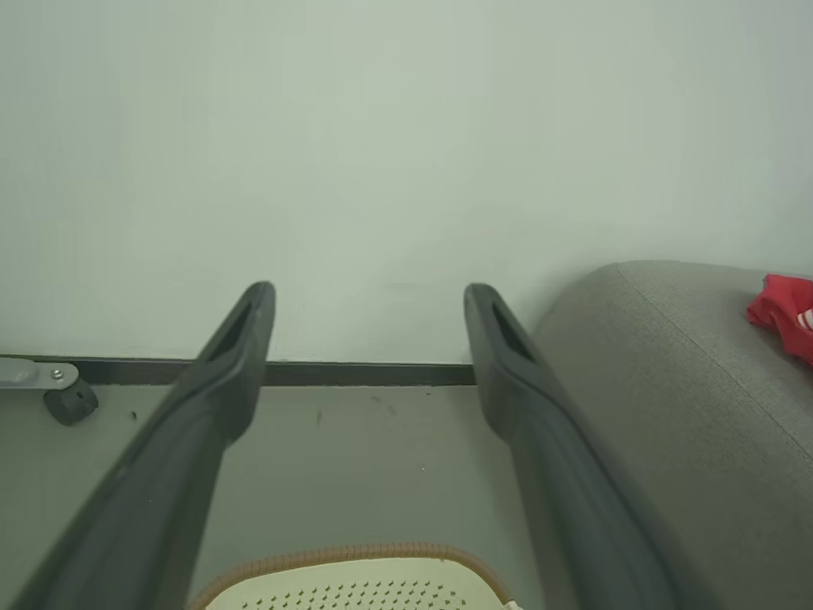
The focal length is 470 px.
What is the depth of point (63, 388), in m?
0.627
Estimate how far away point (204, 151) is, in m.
0.543
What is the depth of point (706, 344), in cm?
54.7
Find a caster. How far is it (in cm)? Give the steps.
Position in the image: (72, 402)
Edges: (49, 413), (93, 391)
Span in pixels = sqrt((93 - 49)**2 + (413 - 391)**2) = 49 px
True span ~ 6.6 cm
Distance from the camera = focal length * true span / span in pixels = 470 * 6.6 / 49 = 63.3 cm
